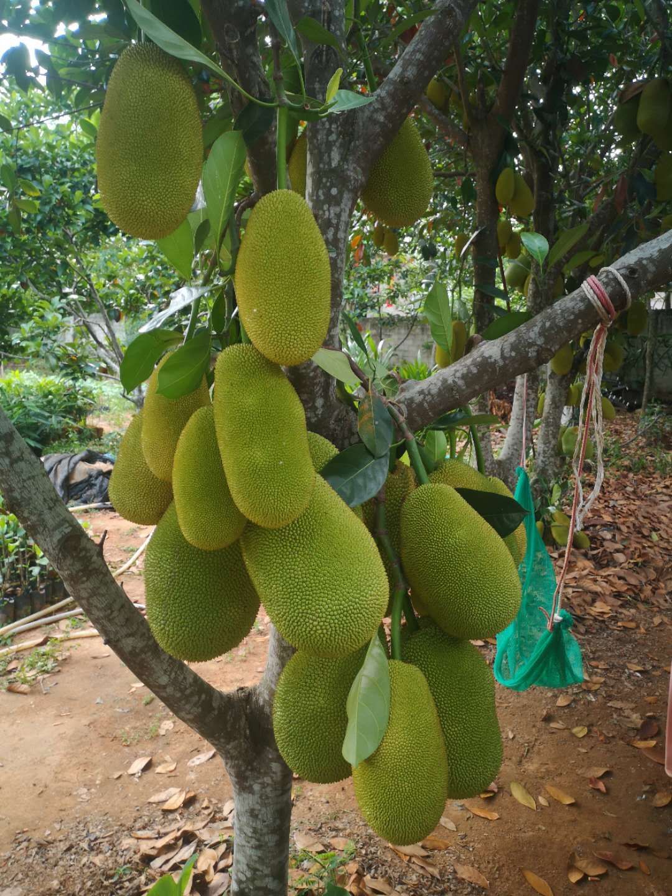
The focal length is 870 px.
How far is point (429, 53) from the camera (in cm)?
140.7
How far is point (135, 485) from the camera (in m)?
1.330
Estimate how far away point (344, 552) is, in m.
1.143
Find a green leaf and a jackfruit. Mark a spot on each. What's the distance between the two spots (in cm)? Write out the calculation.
Green leaf: at (368, 705), depth ~ 116.6 cm
Jackfruit: at (148, 142), depth ~ 111.1 cm
Gap across the image ~ 78.6 cm
Depth gap = 116.6 - 111.1 = 5.5 cm
Distance = sqrt(gap across the image**2 + depth gap**2) = sqrt(78.6**2 + 5.5**2) = 78.8 cm
